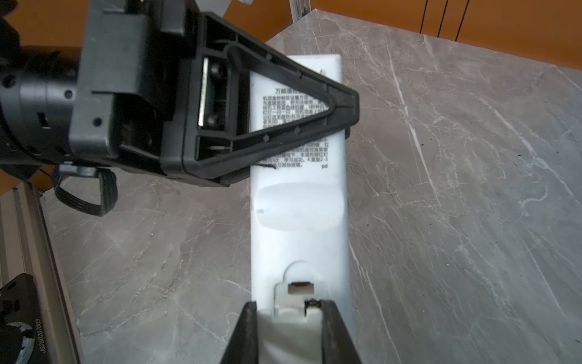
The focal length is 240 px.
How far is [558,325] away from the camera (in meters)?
0.207

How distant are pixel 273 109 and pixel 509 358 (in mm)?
267

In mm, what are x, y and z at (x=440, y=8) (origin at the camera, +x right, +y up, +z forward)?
(289, 313, 453)

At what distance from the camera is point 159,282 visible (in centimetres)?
30.1

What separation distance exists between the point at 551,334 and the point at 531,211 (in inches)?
4.49

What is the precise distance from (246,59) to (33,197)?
1.823 feet

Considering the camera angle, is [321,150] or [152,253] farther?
[152,253]

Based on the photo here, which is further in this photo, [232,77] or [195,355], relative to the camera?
[195,355]

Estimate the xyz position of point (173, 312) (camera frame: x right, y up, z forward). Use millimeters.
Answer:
(-129, -135, 278)

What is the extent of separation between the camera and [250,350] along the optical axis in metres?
0.071

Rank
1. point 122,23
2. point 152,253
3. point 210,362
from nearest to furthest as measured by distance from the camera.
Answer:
point 122,23 < point 210,362 < point 152,253

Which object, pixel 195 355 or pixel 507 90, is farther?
pixel 507 90

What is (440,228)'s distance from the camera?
0.269m

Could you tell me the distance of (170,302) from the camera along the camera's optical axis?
28.5 cm

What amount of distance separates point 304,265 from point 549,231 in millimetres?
291

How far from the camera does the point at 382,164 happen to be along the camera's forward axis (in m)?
0.330

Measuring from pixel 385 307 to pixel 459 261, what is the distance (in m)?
0.089

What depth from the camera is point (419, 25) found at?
49.8cm

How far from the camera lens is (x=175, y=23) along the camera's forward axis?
93 mm

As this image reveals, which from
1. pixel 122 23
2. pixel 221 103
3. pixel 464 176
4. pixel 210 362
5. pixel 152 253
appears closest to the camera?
pixel 122 23

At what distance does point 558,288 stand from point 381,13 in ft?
1.815

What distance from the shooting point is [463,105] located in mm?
358

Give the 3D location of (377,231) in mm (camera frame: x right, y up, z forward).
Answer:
(100, -53, 281)
